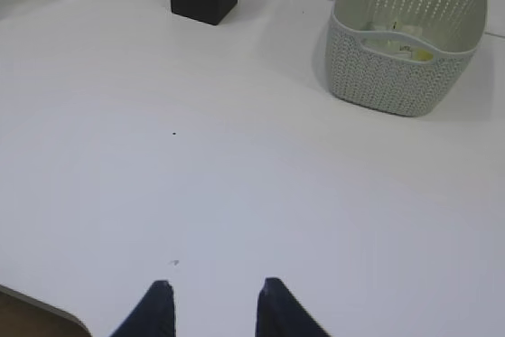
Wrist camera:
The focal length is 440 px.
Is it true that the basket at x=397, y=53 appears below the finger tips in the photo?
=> no
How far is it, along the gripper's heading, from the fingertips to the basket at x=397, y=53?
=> 0.358 meters
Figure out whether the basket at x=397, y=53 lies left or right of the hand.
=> right
